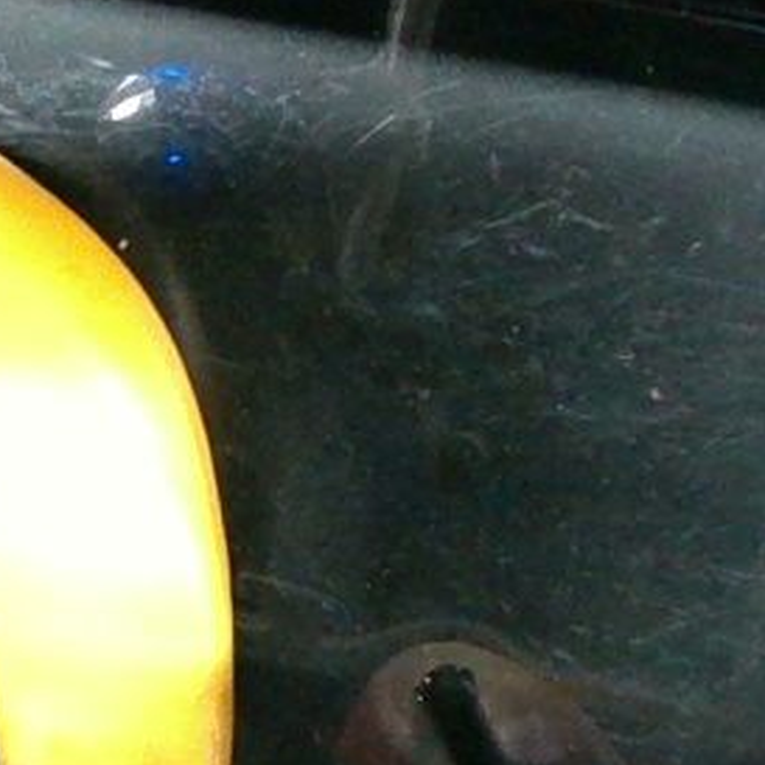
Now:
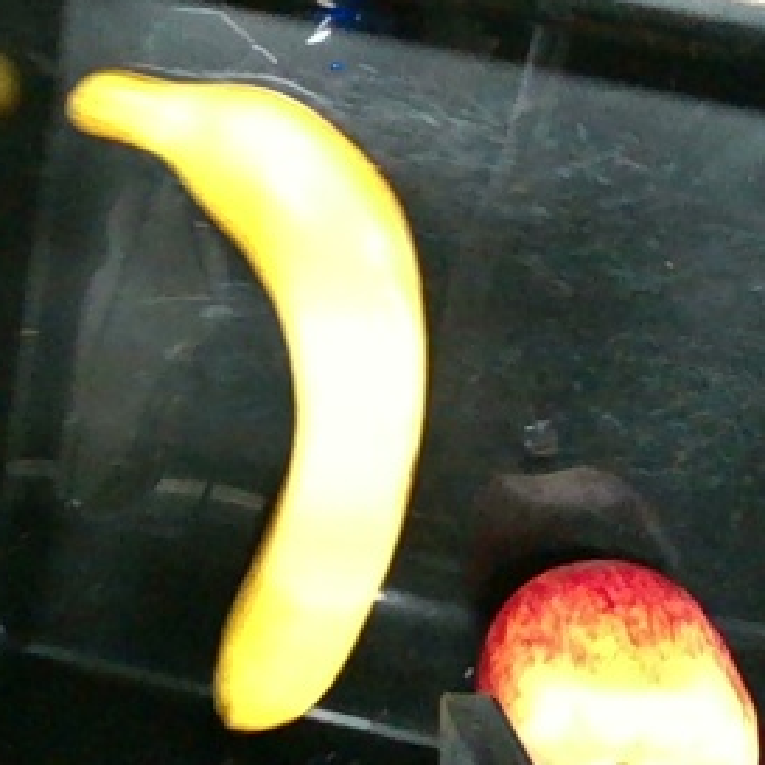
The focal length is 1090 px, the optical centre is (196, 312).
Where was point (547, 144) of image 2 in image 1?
[434, 190]
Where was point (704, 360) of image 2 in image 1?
[717, 551]
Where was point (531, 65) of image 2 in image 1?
[392, 46]
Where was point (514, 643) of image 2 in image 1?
out of view
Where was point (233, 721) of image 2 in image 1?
out of view
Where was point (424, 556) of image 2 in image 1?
out of view
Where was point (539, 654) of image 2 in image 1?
out of view
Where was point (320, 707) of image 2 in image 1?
out of view
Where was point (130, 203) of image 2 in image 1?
out of view
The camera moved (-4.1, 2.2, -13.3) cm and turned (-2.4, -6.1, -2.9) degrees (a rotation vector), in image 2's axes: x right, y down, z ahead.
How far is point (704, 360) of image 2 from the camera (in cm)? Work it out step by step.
Same point in image 1: (717, 551)
Lens distortion: small
With the camera's turn undone = (717, 551) rotated by (2.4, 6.1, 2.9) degrees = (849, 546)
Disparity in y = 546 - 360 = 186 px
Pixels from centre = 546 - 312 = 234 px
Depth = (focal length · move down - pixels from centre · move ahead) / disparity = (1090 · 2.2 - 234 · (-13.3)) / 186 = (2398 - (-3112.2)) / 186 = 5510.2 / 186 = 29.6 cm
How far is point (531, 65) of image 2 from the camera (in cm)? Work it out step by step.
Same point in image 1: (392, 46)
Lens distortion: small
With the camera's turn undone = (392, 46) rotated by (2.4, 6.1, 2.9) degrees = (533, 3)
Disparity in y = 3 - 65 = -62 px
Pixels from centre = 3 - 312 = -309 px
Depth = (focal length · move down - pixels from centre · move ahead) / disparity = (1090 · 2.2 - (-309) · (-13.3)) / (-62) = (2398 - 4109.7) / (-62) = -1711.7 / (-62) = 27.6 cm
